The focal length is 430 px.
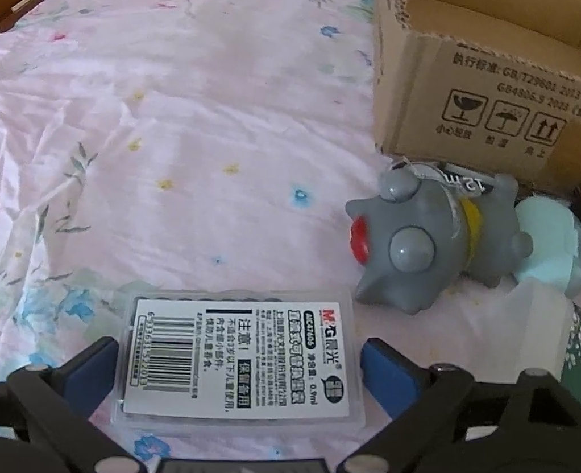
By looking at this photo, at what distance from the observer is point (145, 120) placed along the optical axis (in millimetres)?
221

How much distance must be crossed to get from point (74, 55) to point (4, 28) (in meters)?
0.139

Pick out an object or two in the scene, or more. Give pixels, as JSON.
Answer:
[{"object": "flat clear refill case", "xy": [239, 359]}]

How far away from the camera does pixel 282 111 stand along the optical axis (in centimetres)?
23.5

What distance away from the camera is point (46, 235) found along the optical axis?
0.565 feet

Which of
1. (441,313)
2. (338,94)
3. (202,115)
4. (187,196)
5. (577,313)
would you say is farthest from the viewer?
(338,94)

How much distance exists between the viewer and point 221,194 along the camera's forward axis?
0.648 ft

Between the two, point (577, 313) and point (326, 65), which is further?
point (326, 65)

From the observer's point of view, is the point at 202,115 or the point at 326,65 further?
the point at 326,65

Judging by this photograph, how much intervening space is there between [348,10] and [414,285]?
27.9 cm

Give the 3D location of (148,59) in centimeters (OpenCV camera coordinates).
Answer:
(-9.3, -12.1, 25.8)

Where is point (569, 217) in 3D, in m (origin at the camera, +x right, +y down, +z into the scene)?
(0.145, -0.010, 0.184)

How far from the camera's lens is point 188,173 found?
203 mm

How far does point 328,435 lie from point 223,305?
5.9 cm

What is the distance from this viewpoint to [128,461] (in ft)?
0.192

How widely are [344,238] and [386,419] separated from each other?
8.2 centimetres

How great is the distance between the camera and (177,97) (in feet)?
0.769

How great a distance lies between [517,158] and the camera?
20.4 centimetres
